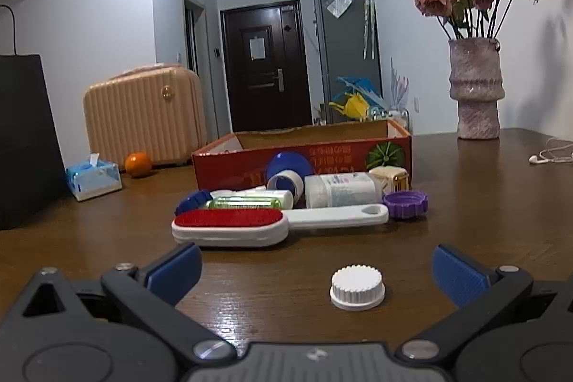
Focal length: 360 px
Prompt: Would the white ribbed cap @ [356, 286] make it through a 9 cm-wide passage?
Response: yep

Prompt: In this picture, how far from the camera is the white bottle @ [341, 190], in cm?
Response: 39.0 cm

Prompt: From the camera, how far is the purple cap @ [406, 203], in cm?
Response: 37.3 cm

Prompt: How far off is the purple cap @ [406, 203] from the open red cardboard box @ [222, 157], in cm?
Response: 28.1 cm

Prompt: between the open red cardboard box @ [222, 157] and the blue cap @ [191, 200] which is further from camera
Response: the open red cardboard box

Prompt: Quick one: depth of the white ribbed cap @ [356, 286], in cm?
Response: 23.9 cm

